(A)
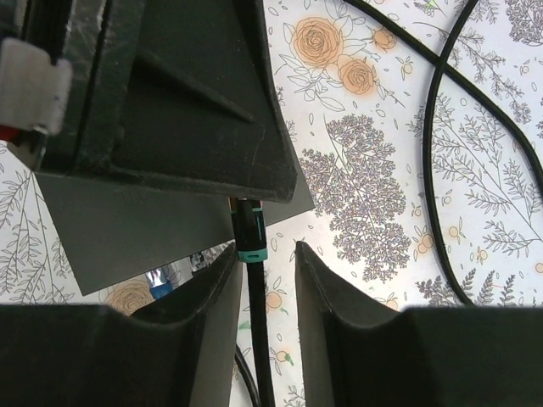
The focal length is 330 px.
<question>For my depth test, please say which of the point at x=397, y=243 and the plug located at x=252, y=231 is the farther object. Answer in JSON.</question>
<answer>{"estimate": "point at x=397, y=243"}</answer>
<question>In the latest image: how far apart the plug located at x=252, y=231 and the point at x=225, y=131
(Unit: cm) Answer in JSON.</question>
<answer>{"estimate_cm": 4.3}</answer>
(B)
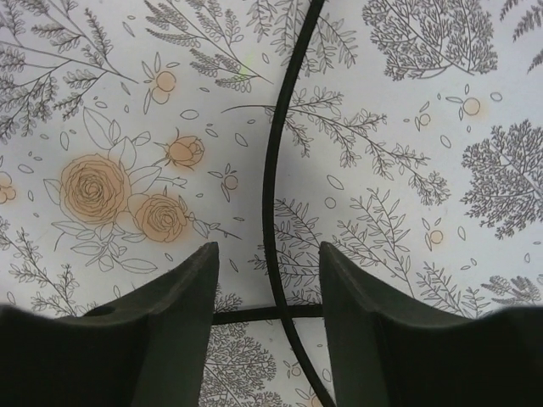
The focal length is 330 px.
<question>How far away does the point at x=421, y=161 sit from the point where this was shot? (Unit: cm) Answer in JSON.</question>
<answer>{"estimate_cm": 18.0}</answer>
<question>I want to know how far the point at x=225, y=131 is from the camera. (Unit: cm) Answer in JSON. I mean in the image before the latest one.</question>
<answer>{"estimate_cm": 9.0}</answer>
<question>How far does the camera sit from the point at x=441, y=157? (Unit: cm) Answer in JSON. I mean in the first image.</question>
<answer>{"estimate_cm": 26.9}</answer>
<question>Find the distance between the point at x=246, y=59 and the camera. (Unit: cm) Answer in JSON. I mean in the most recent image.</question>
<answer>{"estimate_cm": 17.5}</answer>
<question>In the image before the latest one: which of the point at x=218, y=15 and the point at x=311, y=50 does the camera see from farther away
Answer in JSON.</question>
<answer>{"estimate": "point at x=311, y=50"}</answer>
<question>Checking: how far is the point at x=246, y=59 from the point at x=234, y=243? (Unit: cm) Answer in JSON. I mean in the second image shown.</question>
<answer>{"estimate_cm": 9.9}</answer>
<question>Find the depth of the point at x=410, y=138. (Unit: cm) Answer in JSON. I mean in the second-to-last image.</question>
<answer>{"estimate_cm": 26.5}</answer>
